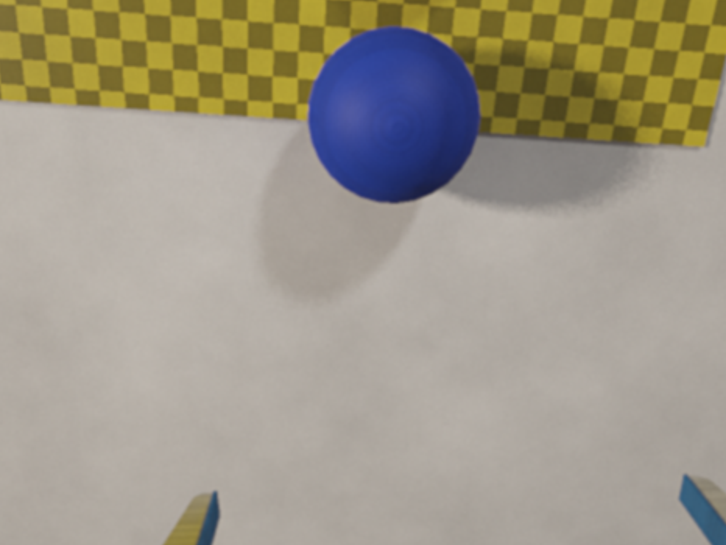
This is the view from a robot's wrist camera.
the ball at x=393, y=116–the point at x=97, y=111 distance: 12.5 centimeters
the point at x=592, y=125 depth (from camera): 22.9 centimeters
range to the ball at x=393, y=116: 17.4 centimeters
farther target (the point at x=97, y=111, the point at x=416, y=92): the point at x=97, y=111
